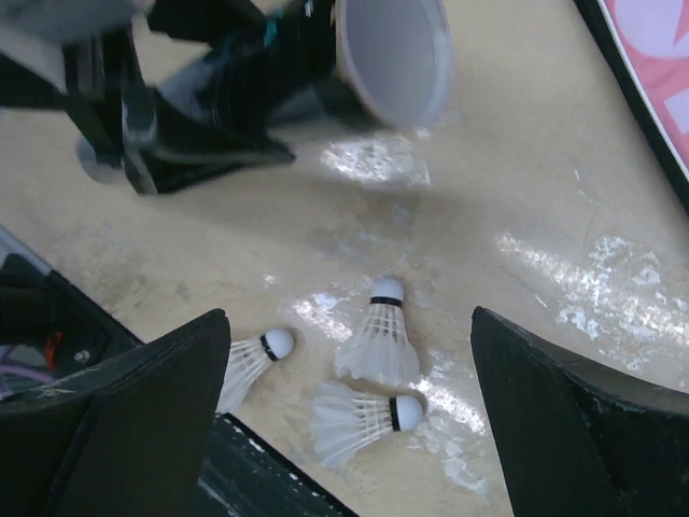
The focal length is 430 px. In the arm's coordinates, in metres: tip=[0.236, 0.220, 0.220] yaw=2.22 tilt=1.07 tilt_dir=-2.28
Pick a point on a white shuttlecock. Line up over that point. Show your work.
White shuttlecock: pixel (352, 419)
Spot straight below the gripper: (442, 325)
Offset right in the picture: about -0.062 m
Offset up in the picture: about -0.070 m
Picture right, in the arm's axes = (cos(yaw), sin(yaw)) = (cos(2.22), sin(2.22)) = (-0.605, 0.797)
Picture up, in the arm's axes = (-sin(yaw), cos(yaw)) = (-0.797, -0.605)
Move = offset right * picture right + offset up * picture up = -0.062 * (-0.605, 0.797) + (-0.070) * (-0.797, -0.605) = (0.093, -0.007) m
Goal = tip + move = (0.236, 0.220) + (0.093, -0.007) = (0.329, 0.213) m
Length of the move = sqrt(0.093^2 + (-0.007)^2) = 0.093 m
Lined up to begin with (within 0.02 m)? 0.093 >= 0.02, so no
